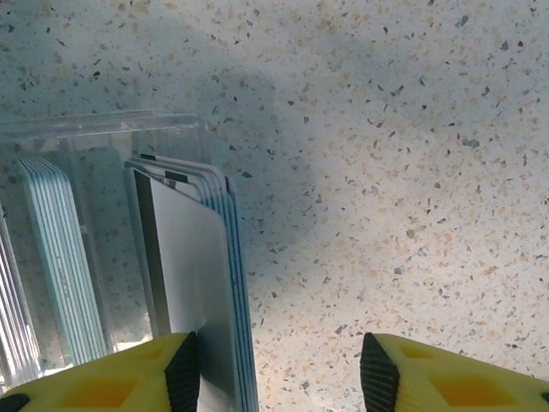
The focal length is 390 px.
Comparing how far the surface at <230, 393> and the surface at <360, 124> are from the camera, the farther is the surface at <360, 124>.
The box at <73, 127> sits 143 millimeters from the camera.
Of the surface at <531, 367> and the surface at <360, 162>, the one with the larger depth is the surface at <531, 367>.
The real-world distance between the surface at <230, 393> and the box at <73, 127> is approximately 110 millimeters.
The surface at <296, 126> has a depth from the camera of 151 millimeters.
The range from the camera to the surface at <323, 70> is 147 millimeters.
